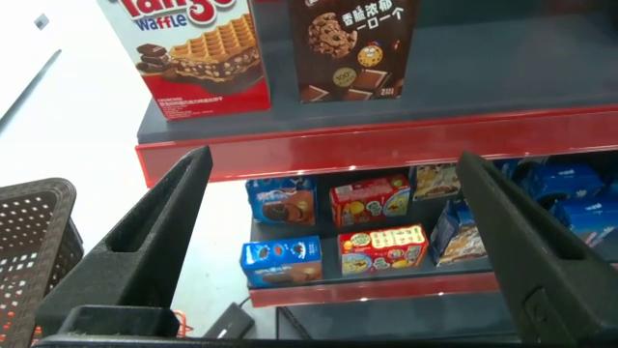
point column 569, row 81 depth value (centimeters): 28
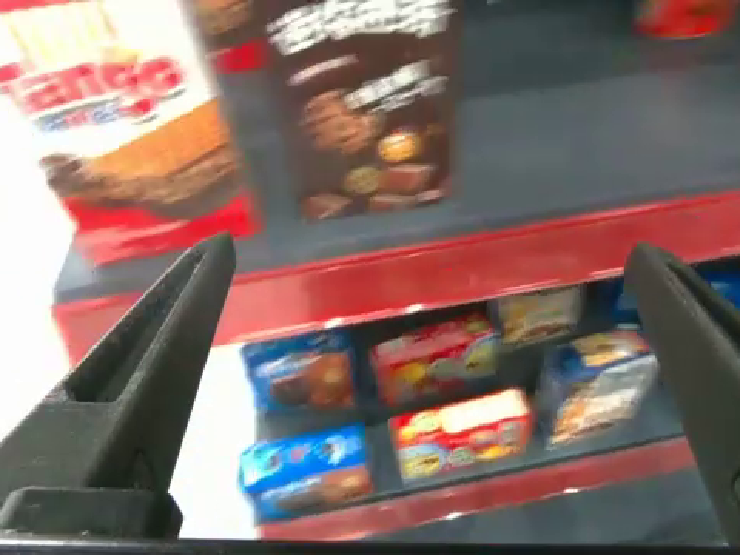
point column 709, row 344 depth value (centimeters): 9
